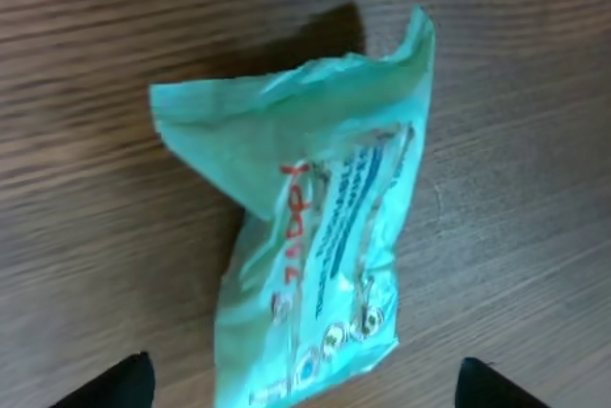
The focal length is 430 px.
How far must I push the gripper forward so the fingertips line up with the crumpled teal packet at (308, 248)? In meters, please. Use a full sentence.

Along the gripper's pointing direction, the crumpled teal packet at (308, 248) lies ahead of the fingertips by 0.019 metres.

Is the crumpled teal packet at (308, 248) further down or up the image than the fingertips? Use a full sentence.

In the image, the crumpled teal packet at (308, 248) appears further up.

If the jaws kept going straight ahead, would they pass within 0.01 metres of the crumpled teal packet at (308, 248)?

No

